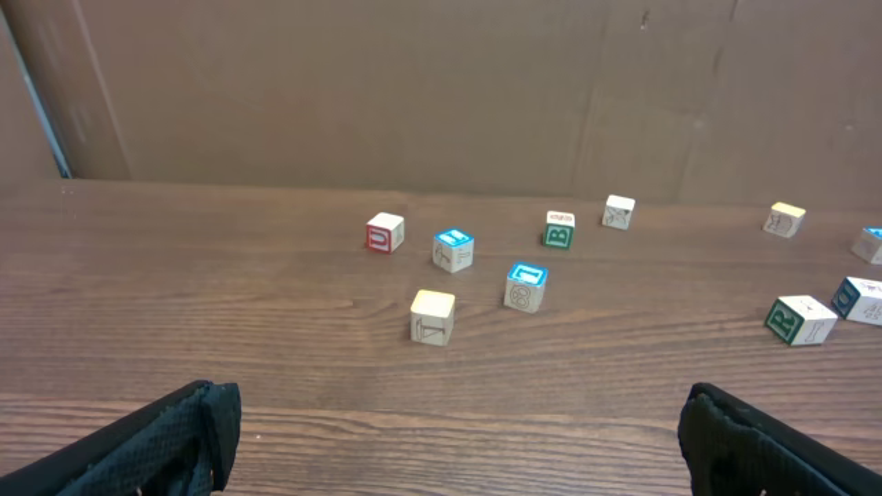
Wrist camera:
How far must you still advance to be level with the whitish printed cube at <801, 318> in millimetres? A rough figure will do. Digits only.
227
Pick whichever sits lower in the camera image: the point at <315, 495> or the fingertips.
the point at <315, 495>
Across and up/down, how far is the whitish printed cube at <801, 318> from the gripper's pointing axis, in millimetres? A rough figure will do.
291 right / 136 down
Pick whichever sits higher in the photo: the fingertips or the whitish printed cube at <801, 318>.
the whitish printed cube at <801, 318>
